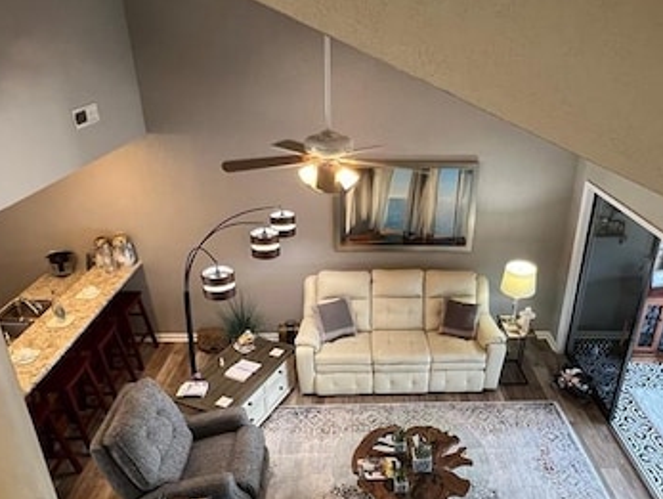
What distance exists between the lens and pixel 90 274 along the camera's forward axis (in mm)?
5366

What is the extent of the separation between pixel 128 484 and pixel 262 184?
2.93 m

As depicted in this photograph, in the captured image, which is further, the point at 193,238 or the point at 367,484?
the point at 193,238

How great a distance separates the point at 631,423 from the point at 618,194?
6.69 feet

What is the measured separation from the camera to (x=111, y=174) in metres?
5.34

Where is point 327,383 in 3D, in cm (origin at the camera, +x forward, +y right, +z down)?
(488, -1, 126)

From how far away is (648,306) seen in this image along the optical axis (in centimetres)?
472

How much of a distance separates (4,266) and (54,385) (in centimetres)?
197

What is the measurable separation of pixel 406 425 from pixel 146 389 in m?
2.19

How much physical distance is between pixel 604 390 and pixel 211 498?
3579 millimetres

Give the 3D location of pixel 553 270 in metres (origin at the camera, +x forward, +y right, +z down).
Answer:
(5.47, 2.43, 0.23)

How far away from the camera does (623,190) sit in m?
4.04

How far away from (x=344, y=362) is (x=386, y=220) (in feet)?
4.94

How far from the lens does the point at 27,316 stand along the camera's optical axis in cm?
470

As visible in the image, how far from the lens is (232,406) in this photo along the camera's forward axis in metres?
4.19

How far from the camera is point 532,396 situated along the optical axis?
4.83m

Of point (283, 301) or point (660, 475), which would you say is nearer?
point (660, 475)

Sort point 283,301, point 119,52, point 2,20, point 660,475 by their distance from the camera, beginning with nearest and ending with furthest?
point 2,20, point 660,475, point 119,52, point 283,301

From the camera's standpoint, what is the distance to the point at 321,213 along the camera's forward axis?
5.40 metres

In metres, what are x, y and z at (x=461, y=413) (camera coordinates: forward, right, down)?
(4.64, 1.21, 1.51)

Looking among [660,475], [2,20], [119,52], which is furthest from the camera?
[119,52]

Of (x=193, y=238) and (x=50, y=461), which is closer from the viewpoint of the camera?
(x=50, y=461)

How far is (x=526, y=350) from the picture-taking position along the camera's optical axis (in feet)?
18.1
